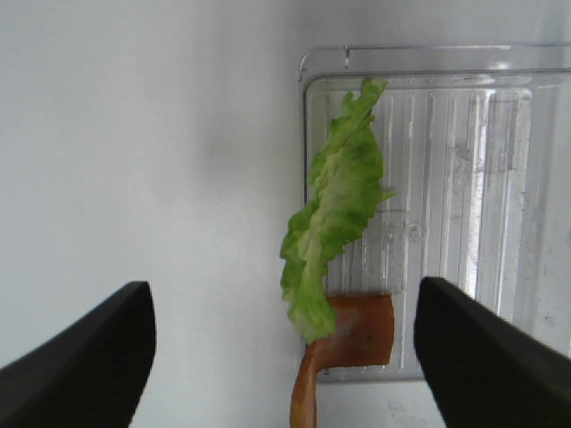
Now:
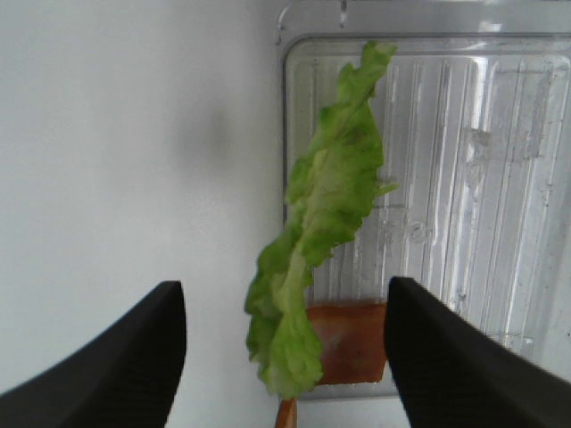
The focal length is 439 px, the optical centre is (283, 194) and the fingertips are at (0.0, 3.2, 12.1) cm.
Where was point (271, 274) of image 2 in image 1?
[298, 232]
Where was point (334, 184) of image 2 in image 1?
[343, 190]
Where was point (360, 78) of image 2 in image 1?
[359, 101]
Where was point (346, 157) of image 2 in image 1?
[353, 168]
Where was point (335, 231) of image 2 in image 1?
[346, 230]
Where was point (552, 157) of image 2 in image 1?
[523, 169]
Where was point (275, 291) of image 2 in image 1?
[300, 249]
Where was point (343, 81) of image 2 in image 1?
[346, 103]
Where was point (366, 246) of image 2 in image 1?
[372, 244]
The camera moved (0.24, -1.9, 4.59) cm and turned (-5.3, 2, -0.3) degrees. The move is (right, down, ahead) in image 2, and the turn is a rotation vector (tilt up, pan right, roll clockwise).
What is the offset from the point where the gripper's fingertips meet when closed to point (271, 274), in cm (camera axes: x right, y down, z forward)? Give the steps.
Same point in image 1: (298, 232)
Lens distortion: small
Without the rotation = (298, 232) rotated by (5.3, -2, 0.3) degrees = (283, 191)
Shift in y = 191 − 274 = -83 px
Pixels from centre = 191 − 194 = -3 px
Depth = (focal length × move down − pixels from centre × move ahead) ÷ shift = (439 × (-1.9) − (-3) × 4.59) ÷ (-83) = (-834.1 − (-13.77)) ÷ (-83) = -820.33 ÷ (-83) = 9.9 cm
Right of the camera = (x − centre x) × depth ÷ focal length = (271 − 283) × 9.9 ÷ 439 = -0.3 cm
Down from the camera = (y − centre y) × depth ÷ focal length = (274 − 194) × 9.9 ÷ 439 = 1.8 cm
Offset = (right, down, depth) − fingertips = (-0.3, 1.8, 9.9) − (0.0, 3.2, 12.1) = (-0.3, -1.4, -2.2) cm
Between the fingers? no
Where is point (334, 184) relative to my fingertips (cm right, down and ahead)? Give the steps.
Same point in image 1: (343, 190)
Lens distortion: small
Without the rotation = (343, 190) rotated by (5.3, -2, 0.3) degrees = (328, 150)
Shift in y = 150 − 184 = -34 px
Pixels from centre = 150 − 194 = -44 px
Depth = (focal length × move down − pixels from centre × move ahead) ÷ shift = (439 × (-1.9) − (-44) × 4.59) ÷ (-34) = (-834.1 − (-201.96)) ÷ (-34) = -632.14 ÷ (-34) = 18.6 cm
Right of the camera = (x − centre x) × depth ÷ focal length = (334 − 283) × 18.6 ÷ 439 = 2.2 cm
Down from the camera = (y − centre y) × depth ÷ focal length = (184 − 194) × 18.6 ÷ 439 = -0.4 cm
Offset = (right, down, depth) − fingertips = (2.2, -0.4, 18.6) − (0.0, 3.2, 12.1) = (2.2, -3.6, 6.5) cm
Between the fingers? no
